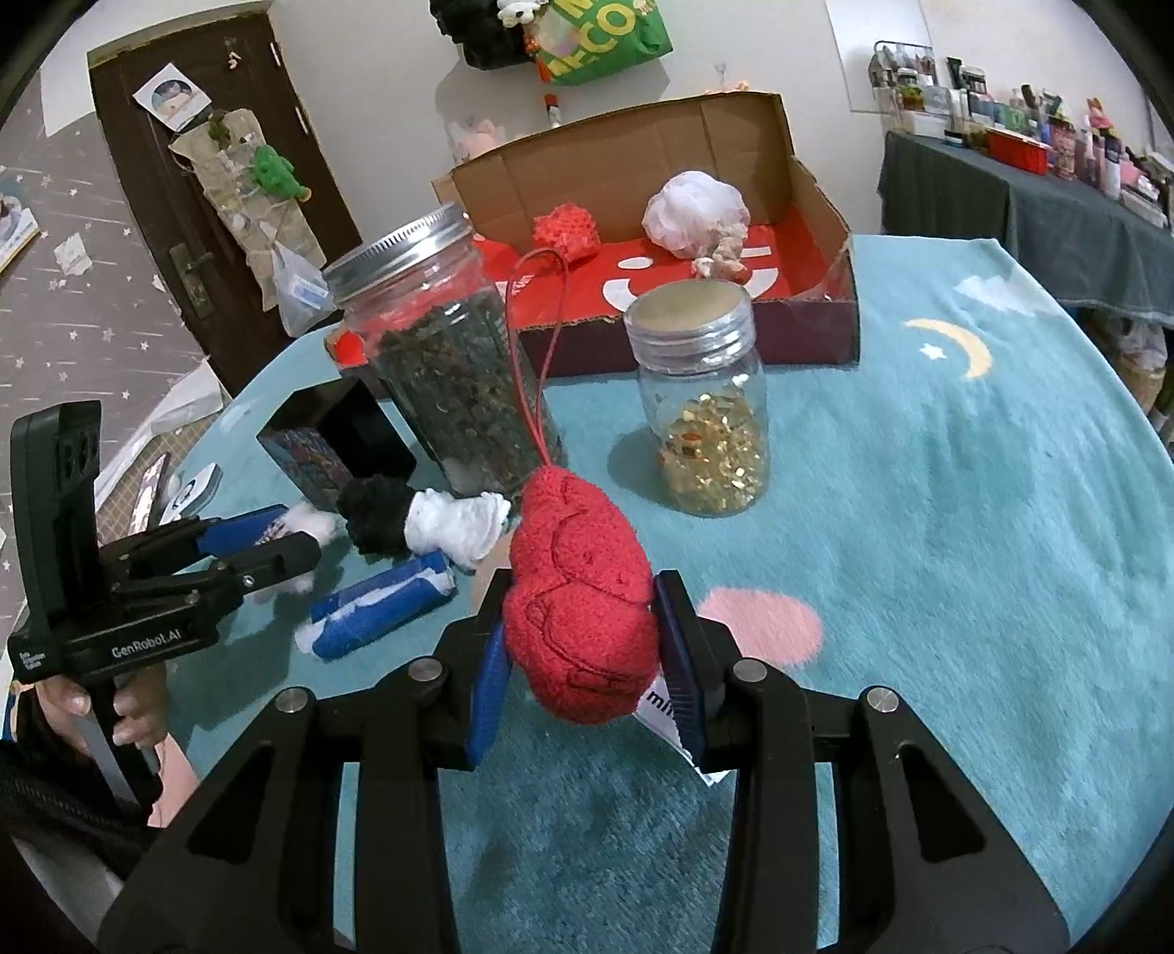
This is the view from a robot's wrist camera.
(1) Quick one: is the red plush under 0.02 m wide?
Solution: no
